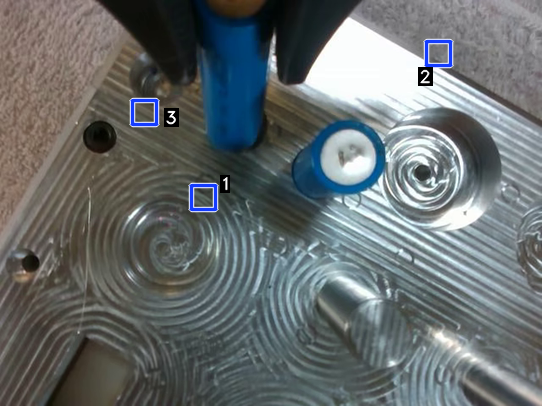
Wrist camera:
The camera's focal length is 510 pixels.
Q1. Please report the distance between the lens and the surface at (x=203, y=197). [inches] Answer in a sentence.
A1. It's about 6.6 in away.

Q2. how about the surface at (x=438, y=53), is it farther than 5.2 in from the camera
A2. yes

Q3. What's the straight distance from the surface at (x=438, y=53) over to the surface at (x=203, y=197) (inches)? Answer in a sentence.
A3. I get 5.2 in.

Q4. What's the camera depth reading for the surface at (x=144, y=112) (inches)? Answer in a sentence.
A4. I'd estimate 6.7 in.

